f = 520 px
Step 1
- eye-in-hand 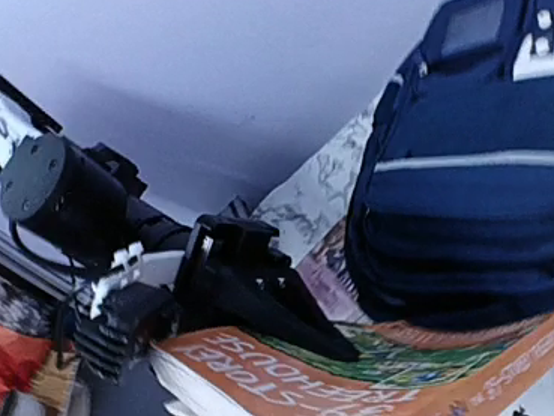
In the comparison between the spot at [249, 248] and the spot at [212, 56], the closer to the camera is the spot at [249, 248].
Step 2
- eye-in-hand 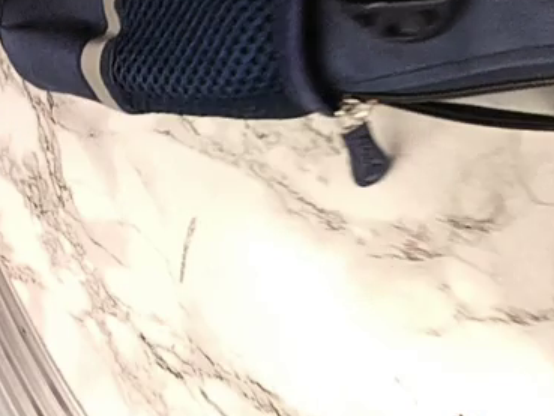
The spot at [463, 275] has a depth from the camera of 15.8cm.
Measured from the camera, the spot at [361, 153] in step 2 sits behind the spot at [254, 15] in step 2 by 4.7cm.
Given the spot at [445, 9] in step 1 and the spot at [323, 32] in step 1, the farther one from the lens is the spot at [323, 32] in step 1.
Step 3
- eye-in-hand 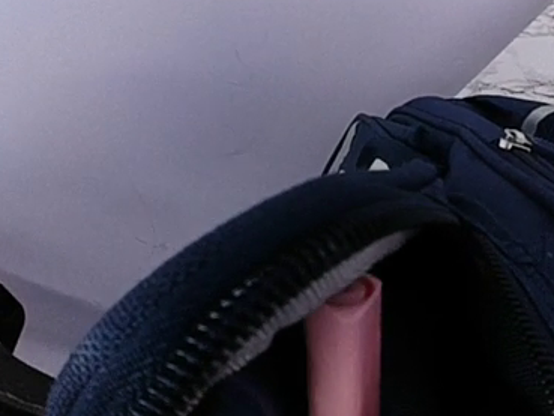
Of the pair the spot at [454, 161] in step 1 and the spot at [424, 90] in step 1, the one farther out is the spot at [424, 90] in step 1.
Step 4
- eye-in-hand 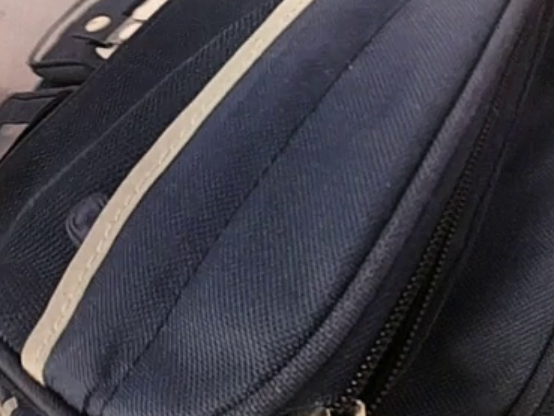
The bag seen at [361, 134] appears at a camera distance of 10.3cm.
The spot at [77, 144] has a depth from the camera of 14.0cm.
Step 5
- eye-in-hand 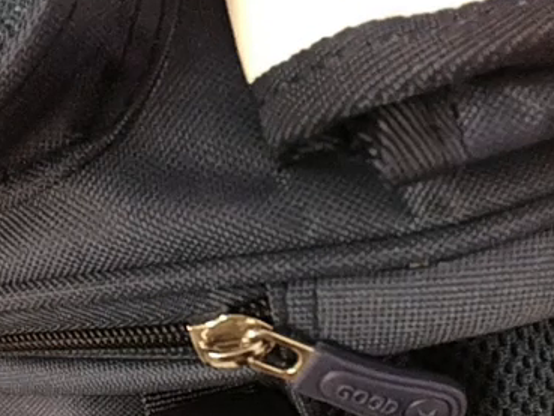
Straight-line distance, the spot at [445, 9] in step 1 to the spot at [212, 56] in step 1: 31.0cm.
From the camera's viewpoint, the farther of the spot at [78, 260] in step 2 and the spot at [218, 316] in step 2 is the spot at [78, 260] in step 2.
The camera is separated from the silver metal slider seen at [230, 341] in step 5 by 7.8cm.
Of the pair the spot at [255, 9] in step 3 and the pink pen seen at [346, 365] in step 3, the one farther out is the spot at [255, 9] in step 3.
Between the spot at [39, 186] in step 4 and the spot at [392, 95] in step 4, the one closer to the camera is the spot at [392, 95] in step 4.
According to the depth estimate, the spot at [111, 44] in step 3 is 47.2cm from the camera.
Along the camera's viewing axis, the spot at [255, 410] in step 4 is 8.4cm out.
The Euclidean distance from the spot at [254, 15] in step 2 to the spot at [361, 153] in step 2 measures 6.6cm.
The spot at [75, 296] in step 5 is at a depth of 7.7cm.
